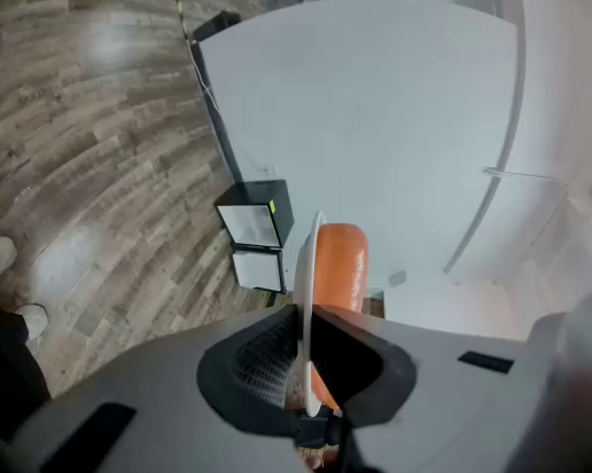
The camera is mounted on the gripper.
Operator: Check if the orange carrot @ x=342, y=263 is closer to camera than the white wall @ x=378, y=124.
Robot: Yep
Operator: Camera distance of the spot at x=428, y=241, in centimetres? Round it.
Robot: Estimated at 137 centimetres.
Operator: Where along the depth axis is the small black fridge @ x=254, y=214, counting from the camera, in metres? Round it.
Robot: Looks like 1.26 metres.
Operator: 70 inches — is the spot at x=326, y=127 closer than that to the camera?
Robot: Yep
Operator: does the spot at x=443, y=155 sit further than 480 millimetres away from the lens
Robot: Yep
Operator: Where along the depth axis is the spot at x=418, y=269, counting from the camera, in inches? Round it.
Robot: It's about 66 inches away.
